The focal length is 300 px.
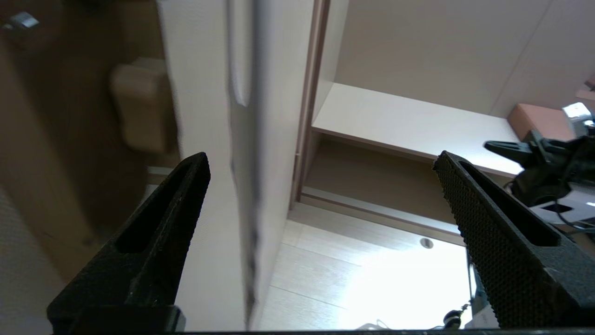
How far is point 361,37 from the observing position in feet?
4.08

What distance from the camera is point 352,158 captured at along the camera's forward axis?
1569mm

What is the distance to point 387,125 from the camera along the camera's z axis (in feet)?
3.94

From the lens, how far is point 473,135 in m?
1.21

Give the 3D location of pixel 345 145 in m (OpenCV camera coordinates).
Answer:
(0.256, -0.128, 1.612)

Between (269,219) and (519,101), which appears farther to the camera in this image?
(519,101)

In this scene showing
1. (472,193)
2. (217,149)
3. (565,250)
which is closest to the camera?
(565,250)

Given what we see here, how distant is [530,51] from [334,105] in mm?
757

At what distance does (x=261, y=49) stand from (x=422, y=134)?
0.92 meters

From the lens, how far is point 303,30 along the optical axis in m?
0.78

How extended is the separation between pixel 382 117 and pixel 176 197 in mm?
1223

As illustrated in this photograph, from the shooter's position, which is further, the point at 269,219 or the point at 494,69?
the point at 494,69

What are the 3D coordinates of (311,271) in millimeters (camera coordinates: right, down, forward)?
(54, 384, 1141)

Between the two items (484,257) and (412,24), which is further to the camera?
(412,24)

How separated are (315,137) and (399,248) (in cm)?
58.3

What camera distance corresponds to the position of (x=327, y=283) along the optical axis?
111.4 cm

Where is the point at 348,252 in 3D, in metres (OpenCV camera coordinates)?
(0.208, 0.332, 1.214)

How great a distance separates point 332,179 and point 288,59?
855mm

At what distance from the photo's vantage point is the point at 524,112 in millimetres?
1203

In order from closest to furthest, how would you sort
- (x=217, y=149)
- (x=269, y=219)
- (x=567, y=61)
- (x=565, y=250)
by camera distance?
1. (x=565, y=250)
2. (x=217, y=149)
3. (x=269, y=219)
4. (x=567, y=61)

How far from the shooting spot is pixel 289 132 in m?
0.91

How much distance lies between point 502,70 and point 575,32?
0.753 ft

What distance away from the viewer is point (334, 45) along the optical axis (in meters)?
1.12
